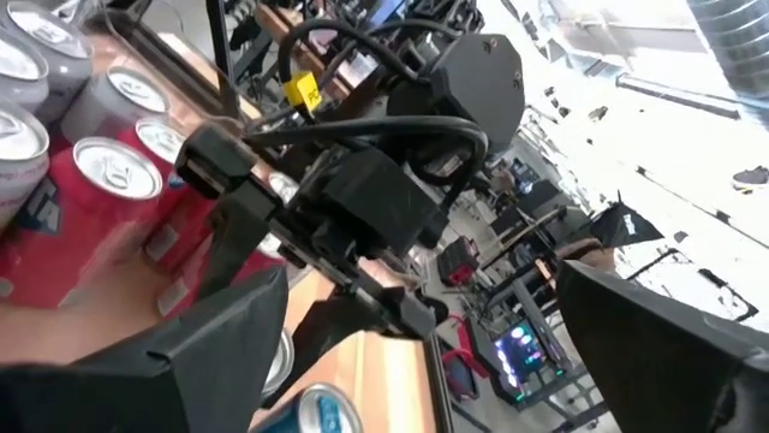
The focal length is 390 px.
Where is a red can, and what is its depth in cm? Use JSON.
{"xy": [87, 209], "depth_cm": 23.8}
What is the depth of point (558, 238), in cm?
387.0
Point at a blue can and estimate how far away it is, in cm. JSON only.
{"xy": [319, 413], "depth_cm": 11.6}
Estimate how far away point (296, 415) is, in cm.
11.1
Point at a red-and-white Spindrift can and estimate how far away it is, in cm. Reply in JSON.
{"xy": [121, 98], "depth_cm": 31.8}
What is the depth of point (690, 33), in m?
3.349
